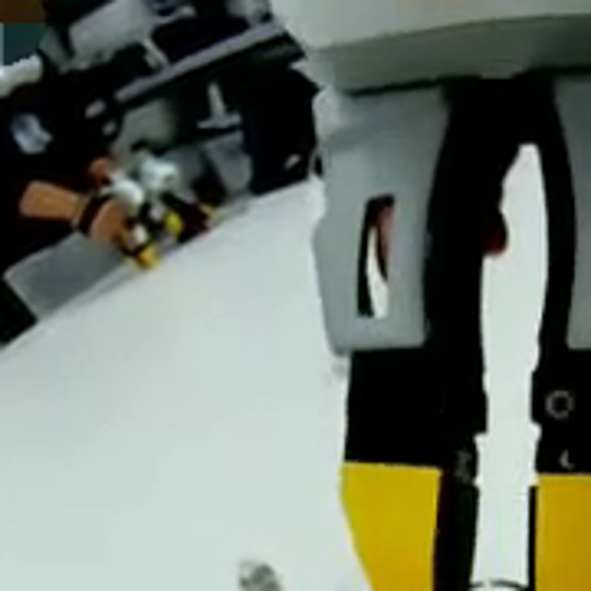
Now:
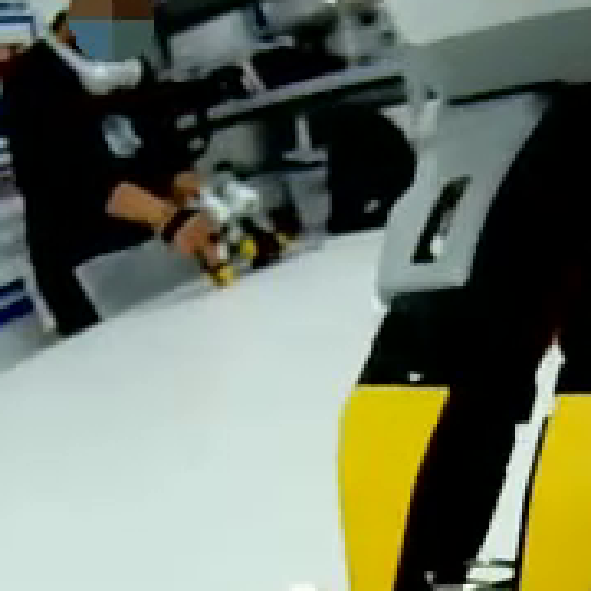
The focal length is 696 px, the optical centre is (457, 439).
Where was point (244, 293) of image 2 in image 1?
[173, 272]
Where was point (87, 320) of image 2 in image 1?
[24, 323]
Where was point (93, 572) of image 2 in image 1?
[54, 576]
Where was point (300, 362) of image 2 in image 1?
[234, 328]
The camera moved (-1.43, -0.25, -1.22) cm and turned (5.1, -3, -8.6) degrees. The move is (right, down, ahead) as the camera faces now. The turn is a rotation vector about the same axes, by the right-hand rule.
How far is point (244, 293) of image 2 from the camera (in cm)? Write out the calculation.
In image 1: (173, 272)
Lens distortion: too large to triangulate
Depth by eye ≈ 123.1 cm
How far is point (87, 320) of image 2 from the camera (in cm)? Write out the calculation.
In image 1: (24, 323)
Lens distortion: too large to triangulate
Depth by eye ≈ 136.1 cm
